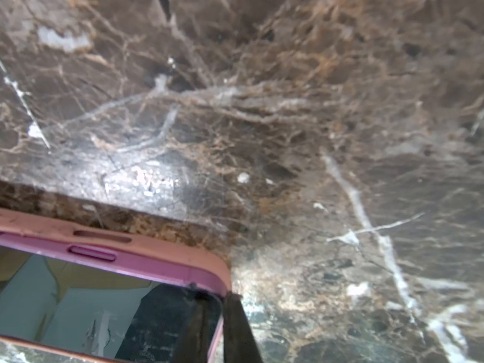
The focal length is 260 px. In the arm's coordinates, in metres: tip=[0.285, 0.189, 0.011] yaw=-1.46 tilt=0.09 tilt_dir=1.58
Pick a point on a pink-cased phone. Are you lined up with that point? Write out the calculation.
Pink-cased phone: at (145, 257)
Going straight down, the gripper lands at: (216, 271)
Error right in the image ≈ -0.024 m
Error up in the image ≈ 0.017 m
Image right, in the arm's axes = (cos(yaw), sin(yaw)) = (cos(-1.46), sin(-1.46)) = (0.111, -0.994)
Image up, in the arm's axes = (-sin(yaw), cos(yaw)) = (0.994, 0.111)
Move = error right · image right + error up · image up = -0.024 · (0.111, -0.994) + 0.017 · (0.994, 0.111) = (0.014, 0.026) m
Goal = tip + move = (0.285, 0.189) + (0.014, 0.026) = (0.299, 0.215) m
Length of the move = √(0.014² + 0.026²) = 0.030 m
Lined up (within 0.02 m)? 0.030 ≥ 0.02, so no
